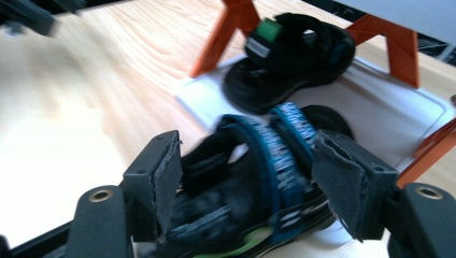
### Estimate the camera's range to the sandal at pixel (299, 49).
around 9.9in

